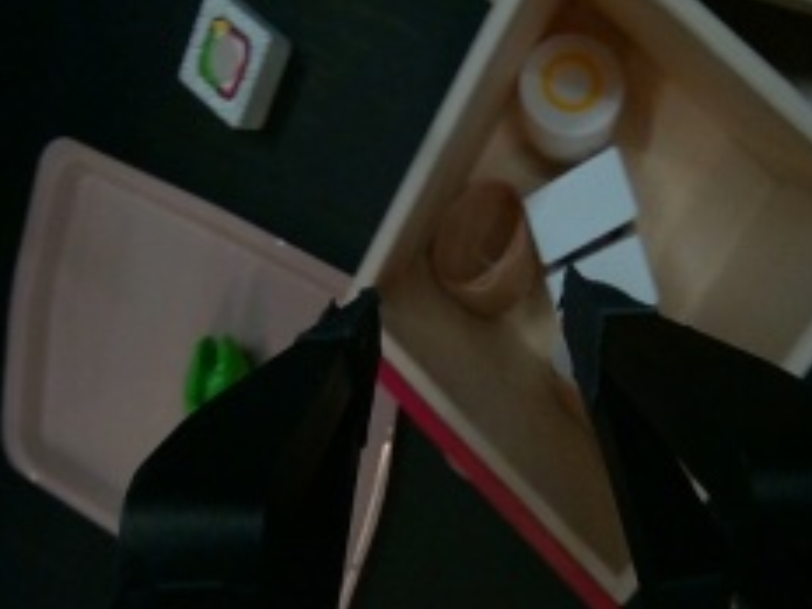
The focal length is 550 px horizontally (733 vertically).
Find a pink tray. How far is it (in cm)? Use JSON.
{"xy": [120, 271], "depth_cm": 31.1}
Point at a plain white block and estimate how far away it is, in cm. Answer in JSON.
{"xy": [596, 197], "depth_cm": 20.7}
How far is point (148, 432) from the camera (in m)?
0.31
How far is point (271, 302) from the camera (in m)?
0.29
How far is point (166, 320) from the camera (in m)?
0.31
